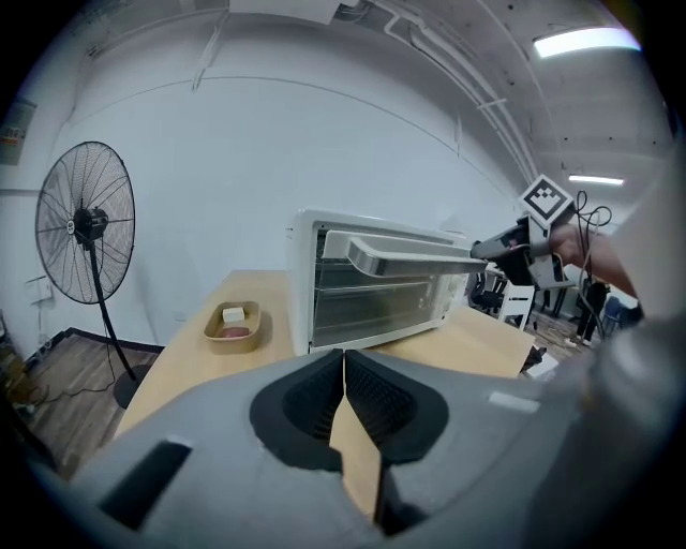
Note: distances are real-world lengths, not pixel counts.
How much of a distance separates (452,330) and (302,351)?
0.442m

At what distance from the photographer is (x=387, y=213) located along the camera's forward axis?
126.2 cm

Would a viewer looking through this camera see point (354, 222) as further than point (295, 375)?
Yes

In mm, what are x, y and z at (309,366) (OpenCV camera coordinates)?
(-18, 53, 82)

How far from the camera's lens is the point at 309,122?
891 millimetres

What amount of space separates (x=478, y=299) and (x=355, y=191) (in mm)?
2212

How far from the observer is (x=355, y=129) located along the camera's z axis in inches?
40.02

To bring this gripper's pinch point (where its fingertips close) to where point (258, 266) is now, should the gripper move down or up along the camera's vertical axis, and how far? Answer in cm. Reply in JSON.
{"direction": "up", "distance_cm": 8.8}

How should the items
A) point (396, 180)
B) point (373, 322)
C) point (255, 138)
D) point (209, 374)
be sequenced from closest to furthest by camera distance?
1. point (209, 374)
2. point (373, 322)
3. point (255, 138)
4. point (396, 180)

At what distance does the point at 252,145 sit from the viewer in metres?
0.804

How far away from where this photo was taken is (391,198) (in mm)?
1247

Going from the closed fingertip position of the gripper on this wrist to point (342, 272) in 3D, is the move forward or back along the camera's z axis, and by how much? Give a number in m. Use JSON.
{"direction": "forward", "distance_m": 0.174}

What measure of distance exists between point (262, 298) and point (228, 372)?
326mm

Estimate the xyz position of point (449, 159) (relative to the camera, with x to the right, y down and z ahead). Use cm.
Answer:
(121.2, -127.2, 140.7)

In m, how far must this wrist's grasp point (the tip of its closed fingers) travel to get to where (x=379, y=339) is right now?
0.250

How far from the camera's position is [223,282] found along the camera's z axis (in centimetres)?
62.1

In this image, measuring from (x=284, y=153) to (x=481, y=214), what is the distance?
2508 millimetres

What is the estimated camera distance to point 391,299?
0.345m

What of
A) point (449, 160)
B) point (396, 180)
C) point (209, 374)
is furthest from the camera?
point (449, 160)

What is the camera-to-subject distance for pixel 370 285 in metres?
0.316

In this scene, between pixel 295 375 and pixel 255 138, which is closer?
pixel 295 375

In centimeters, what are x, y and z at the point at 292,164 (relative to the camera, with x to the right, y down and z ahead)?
(-33.0, -70.7, 92.8)

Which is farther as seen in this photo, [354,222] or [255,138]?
[255,138]

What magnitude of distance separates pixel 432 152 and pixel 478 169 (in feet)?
3.384

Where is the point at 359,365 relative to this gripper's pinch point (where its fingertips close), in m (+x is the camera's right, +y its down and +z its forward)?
(0.002, 0.002, -0.023)

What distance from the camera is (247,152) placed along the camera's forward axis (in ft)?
2.639

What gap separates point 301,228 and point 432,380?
0.201 meters
